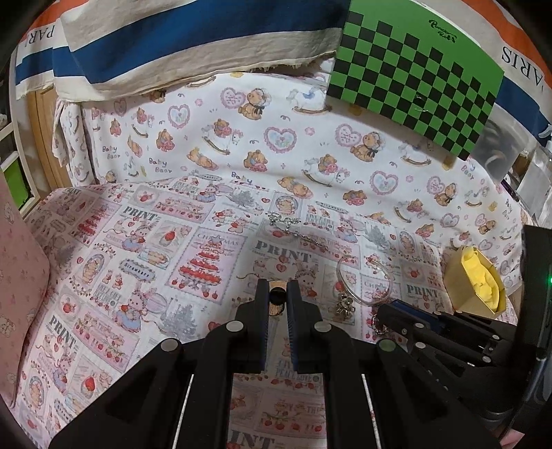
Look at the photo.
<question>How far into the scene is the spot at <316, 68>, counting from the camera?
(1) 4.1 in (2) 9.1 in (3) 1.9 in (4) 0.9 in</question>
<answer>2</answer>
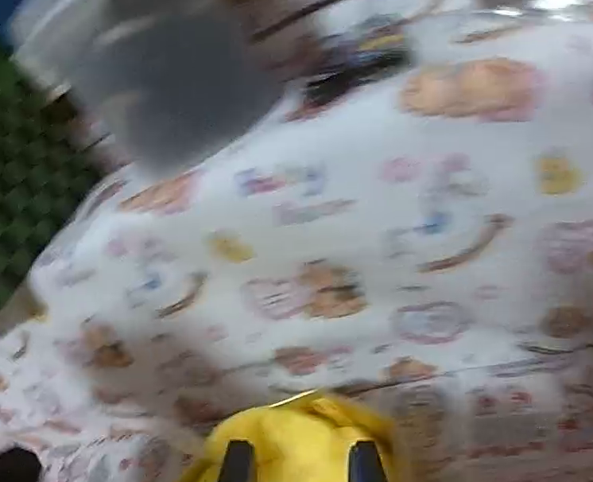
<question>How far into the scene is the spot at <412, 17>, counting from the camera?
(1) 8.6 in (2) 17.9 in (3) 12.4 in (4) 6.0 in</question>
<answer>1</answer>
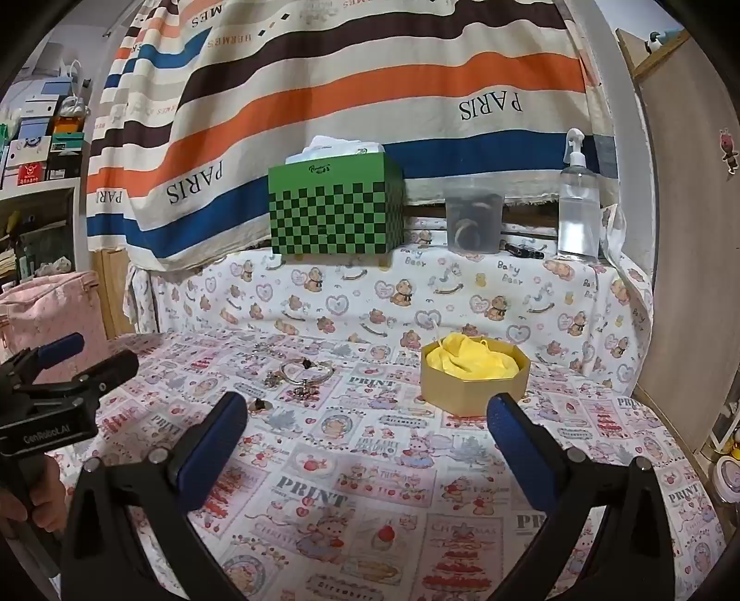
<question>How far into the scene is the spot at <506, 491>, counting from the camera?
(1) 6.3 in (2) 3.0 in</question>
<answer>1</answer>
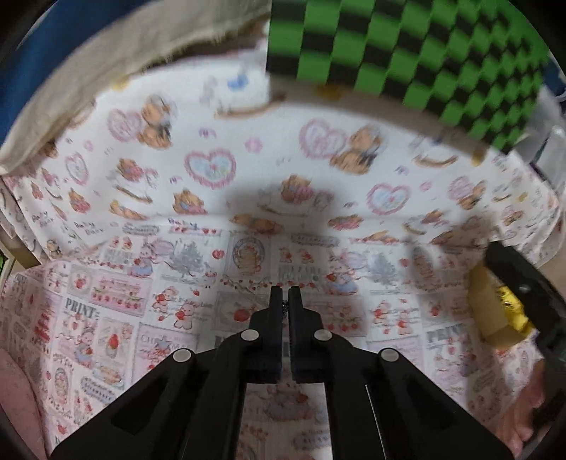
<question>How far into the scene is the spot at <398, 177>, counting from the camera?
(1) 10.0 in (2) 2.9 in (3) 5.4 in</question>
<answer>3</answer>
